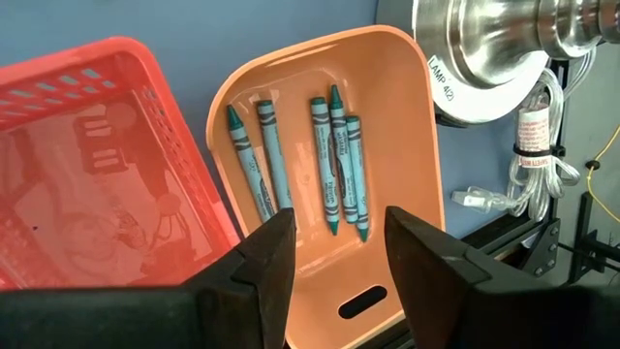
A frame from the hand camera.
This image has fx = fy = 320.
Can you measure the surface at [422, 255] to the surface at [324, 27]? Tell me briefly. My estimate is 14.7 centimetres.
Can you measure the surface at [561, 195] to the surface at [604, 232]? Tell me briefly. My estimate is 275.2 centimetres.
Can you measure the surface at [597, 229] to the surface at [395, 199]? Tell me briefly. My estimate is 282.2 centimetres.
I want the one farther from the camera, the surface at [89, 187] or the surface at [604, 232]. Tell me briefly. the surface at [604, 232]
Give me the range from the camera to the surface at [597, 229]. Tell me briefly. Roughly 219.6 centimetres from the viewpoint.
